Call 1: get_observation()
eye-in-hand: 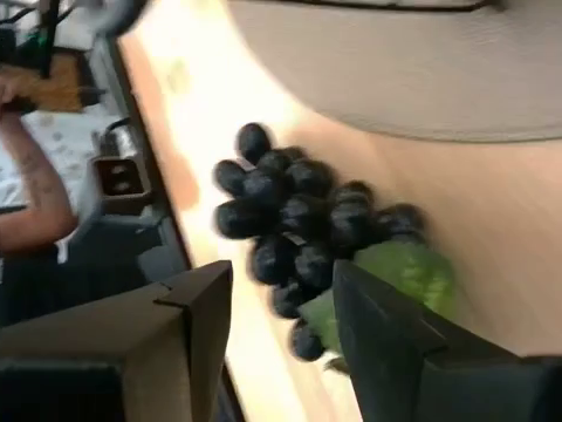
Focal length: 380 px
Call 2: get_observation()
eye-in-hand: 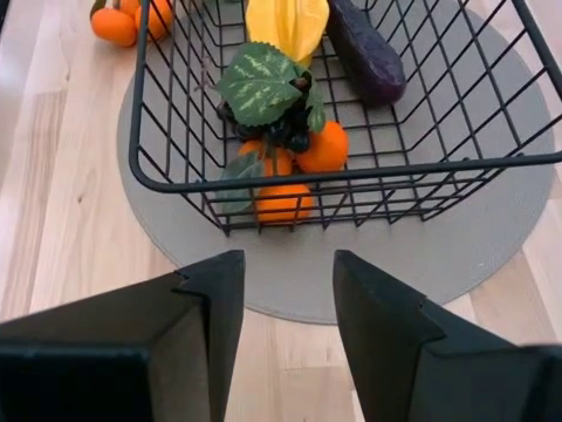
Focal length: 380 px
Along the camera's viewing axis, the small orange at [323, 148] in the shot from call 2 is 10.3 in out.
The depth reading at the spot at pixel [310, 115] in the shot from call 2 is 8.5 in.
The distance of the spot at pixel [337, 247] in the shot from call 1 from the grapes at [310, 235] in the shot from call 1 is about 0.4 in.
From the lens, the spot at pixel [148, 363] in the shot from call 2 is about 1.4 in away.
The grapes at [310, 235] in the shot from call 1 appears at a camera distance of 5.6 in.
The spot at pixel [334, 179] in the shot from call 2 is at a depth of 6.8 in.
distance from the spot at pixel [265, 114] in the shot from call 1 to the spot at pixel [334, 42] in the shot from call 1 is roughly 2.4 in
